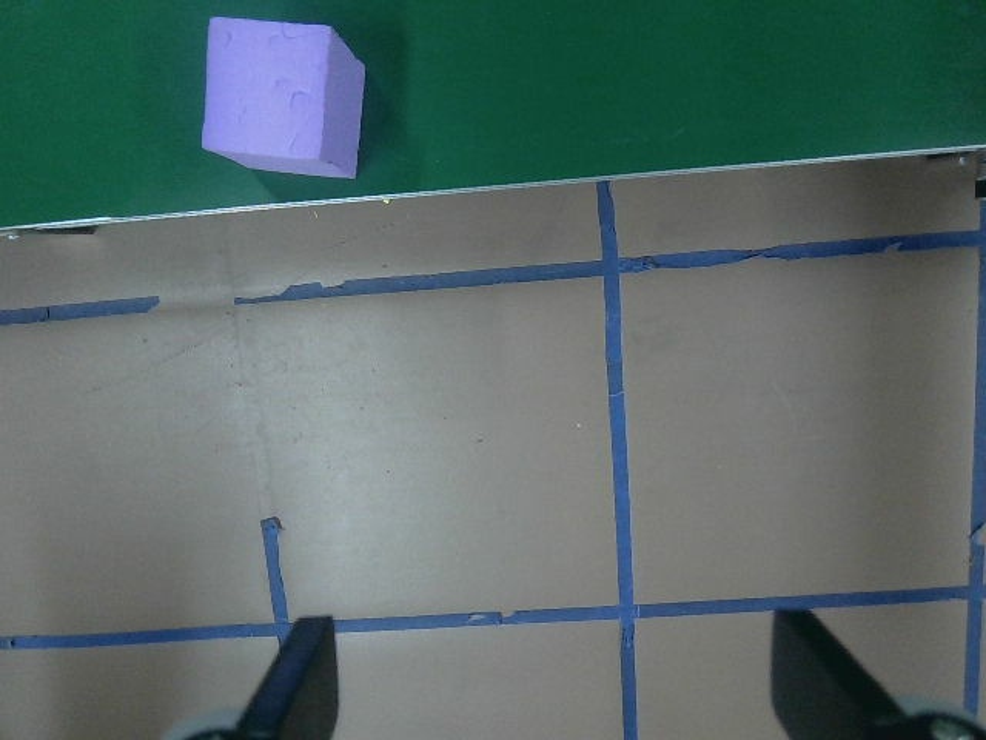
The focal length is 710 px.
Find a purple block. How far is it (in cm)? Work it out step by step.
Pixel: (284, 96)
Endpoints: (206, 91), (362, 104)
Apparent size = √((362 - 206)² + (104 - 91)²) = 157 px
Physical size ≈ 7.6 cm
Distance from the camera = focal length · physical size / apparent size = 710 · 7.6 / 157 = 34.4 cm
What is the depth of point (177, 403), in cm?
49.3
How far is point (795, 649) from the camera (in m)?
0.133
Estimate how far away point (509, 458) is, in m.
0.490
